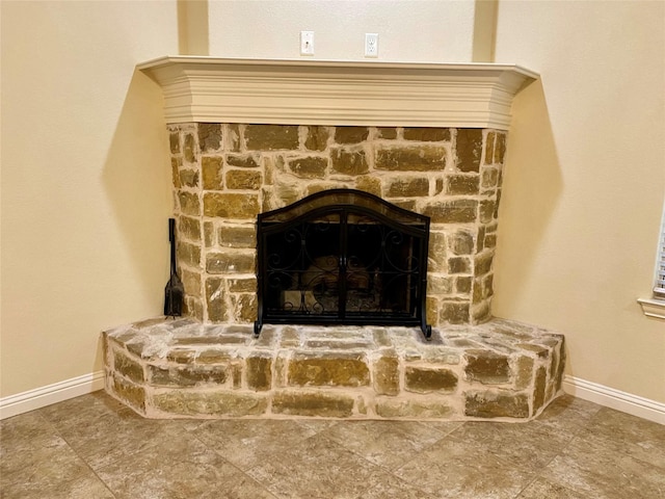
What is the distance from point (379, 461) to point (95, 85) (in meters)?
2.16

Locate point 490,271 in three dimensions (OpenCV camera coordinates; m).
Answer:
(0.90, 0.13, 2.62)

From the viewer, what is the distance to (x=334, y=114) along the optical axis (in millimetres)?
2311

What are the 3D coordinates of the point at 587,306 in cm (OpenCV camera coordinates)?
(129, 29, 234)

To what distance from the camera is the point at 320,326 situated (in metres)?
2.48

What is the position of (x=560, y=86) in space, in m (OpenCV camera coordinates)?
(1.14, -0.81, 2.30)

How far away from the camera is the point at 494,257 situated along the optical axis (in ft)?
8.61

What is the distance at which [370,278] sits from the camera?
2.64 meters

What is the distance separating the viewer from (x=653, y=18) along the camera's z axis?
201cm

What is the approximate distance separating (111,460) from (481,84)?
7.65ft

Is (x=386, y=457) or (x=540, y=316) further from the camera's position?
(x=540, y=316)

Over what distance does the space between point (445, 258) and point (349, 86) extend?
101 centimetres

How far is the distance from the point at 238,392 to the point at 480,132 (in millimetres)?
1754

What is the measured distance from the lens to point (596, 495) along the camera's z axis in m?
1.68

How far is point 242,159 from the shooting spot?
2363 millimetres

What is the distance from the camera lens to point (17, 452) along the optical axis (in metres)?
1.87

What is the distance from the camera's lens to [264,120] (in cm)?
232

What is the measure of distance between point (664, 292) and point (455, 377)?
40.7 inches

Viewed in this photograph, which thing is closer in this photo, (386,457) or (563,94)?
(386,457)

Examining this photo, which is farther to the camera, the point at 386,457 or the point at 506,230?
the point at 506,230

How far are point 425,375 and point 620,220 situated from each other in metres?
1.19
